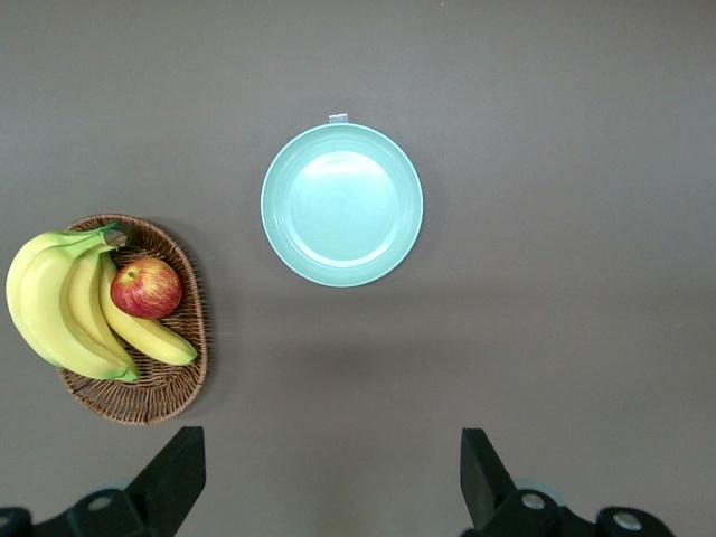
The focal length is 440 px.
(1) Out of reach or not: with a 0.3 m straight-line reach from the fingertips, is the apple out of reach? Reply YES or NO.
Solution: YES
(2) With the apple as reference, answer right or left: where is the plate at <341, 192> in the image?
Solution: right
(3) which way vertically in the image should the gripper go to back away from the plate at <341, 192>, down or up?
Solution: down
